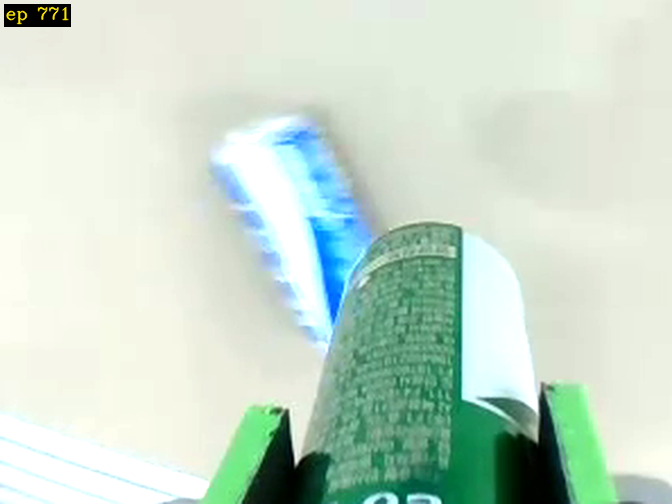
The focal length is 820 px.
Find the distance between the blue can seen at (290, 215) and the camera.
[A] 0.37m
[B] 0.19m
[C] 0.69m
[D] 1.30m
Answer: A
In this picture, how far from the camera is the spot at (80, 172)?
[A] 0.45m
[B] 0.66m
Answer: A
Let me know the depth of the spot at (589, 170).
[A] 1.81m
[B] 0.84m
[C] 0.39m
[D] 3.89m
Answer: C
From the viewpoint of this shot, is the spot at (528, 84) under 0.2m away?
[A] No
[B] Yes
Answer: A
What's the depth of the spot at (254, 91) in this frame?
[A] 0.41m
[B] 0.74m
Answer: A
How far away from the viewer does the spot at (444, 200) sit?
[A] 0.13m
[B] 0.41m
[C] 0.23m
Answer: B
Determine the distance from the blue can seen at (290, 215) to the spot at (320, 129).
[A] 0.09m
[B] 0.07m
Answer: B
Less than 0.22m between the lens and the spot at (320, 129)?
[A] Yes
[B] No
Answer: B
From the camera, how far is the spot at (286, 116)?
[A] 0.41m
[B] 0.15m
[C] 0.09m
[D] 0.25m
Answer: A
